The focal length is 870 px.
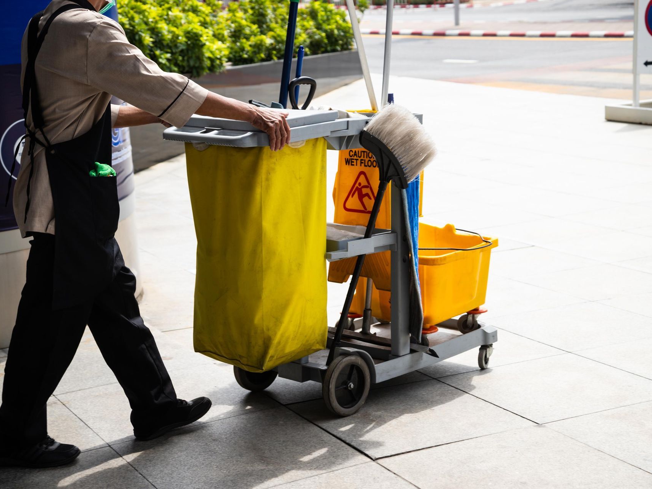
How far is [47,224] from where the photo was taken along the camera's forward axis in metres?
3.21

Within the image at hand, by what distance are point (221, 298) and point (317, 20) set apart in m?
12.1

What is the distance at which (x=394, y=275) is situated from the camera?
149 inches

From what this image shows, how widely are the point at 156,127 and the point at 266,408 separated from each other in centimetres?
666

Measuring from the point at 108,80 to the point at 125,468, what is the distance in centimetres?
146

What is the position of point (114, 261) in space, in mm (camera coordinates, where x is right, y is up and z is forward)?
(-819, -66, 3382)

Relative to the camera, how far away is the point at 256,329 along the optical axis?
345 centimetres

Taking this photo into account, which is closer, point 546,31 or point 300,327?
point 300,327

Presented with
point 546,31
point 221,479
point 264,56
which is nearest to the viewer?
point 221,479

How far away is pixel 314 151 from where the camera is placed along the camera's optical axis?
348cm

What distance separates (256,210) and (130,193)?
2.26 meters

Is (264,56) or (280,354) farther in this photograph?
(264,56)

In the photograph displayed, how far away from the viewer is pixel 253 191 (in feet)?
10.8

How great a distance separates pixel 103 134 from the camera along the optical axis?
3315 millimetres

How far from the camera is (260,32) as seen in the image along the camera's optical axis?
42.9 feet

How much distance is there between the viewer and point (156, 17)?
995cm

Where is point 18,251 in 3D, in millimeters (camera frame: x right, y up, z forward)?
(-1627, -37, 4619)

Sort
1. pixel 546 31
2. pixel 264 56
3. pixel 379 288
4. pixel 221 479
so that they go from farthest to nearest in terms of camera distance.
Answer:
pixel 546 31 → pixel 264 56 → pixel 379 288 → pixel 221 479

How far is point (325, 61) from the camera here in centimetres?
1407

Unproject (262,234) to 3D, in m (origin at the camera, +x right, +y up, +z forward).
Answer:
(-0.24, 0.04, 3.34)

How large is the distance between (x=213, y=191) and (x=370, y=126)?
691 millimetres

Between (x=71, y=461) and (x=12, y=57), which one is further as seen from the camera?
(x=12, y=57)

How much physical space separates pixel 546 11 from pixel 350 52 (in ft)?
66.2
